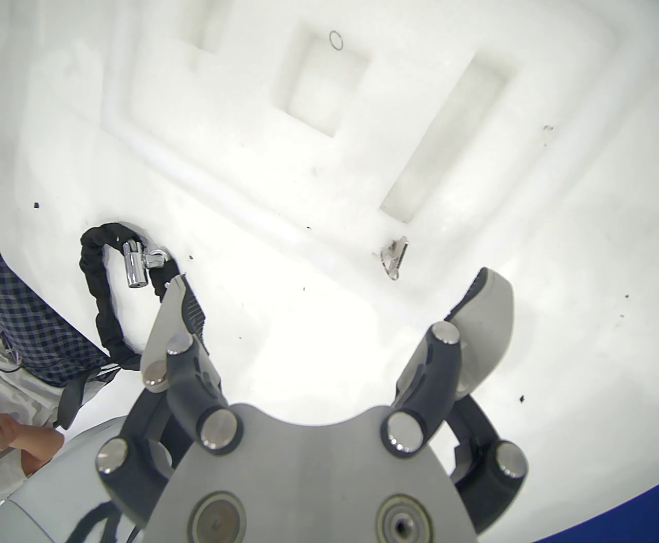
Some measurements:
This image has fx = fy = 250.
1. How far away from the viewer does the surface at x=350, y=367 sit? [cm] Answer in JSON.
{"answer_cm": 25.0}
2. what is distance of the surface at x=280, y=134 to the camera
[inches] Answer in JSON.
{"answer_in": 6.4}
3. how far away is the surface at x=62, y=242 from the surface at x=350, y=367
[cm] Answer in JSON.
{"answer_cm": 44.1}
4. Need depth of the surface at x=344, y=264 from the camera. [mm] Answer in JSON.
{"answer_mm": 214}
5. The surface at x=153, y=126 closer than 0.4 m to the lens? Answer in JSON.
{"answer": true}
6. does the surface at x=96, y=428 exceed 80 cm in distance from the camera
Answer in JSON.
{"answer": false}
